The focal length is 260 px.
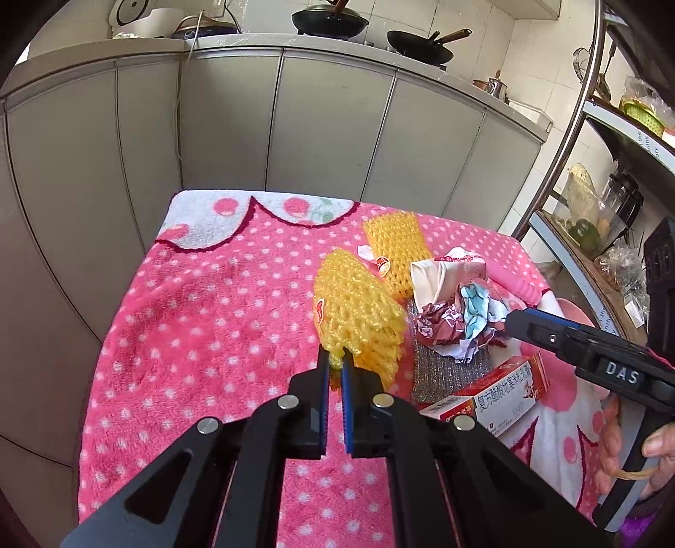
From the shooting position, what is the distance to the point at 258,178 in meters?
0.944

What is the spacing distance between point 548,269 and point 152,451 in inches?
36.02

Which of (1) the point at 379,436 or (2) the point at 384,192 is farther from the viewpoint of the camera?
(2) the point at 384,192

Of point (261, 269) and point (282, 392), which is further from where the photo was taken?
point (261, 269)

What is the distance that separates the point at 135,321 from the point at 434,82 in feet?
3.433

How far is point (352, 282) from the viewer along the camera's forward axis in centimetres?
12.5

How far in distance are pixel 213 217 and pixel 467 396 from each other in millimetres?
282

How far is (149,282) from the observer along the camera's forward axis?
17.8 cm

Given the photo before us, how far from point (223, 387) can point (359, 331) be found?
99 mm

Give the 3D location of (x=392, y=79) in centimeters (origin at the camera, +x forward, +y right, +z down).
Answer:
(67.2, 19.9, -71.7)

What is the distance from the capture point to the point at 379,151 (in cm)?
88.9

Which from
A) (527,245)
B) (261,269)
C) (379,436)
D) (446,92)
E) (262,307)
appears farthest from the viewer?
(527,245)

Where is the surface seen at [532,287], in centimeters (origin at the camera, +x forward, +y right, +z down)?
(26.4, 25.2, 0.1)

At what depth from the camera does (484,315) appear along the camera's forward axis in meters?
0.148

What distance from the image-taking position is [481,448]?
5.2 cm

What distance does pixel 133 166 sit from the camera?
53.3 cm

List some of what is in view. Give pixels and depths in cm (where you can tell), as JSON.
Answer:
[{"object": "pink blanket", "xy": [203, 321], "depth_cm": 17.5}, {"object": "metal shelf rack", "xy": [571, 255]}, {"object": "yellow foam fruit net", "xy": [359, 312]}]

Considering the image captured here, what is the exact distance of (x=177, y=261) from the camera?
20.3 cm
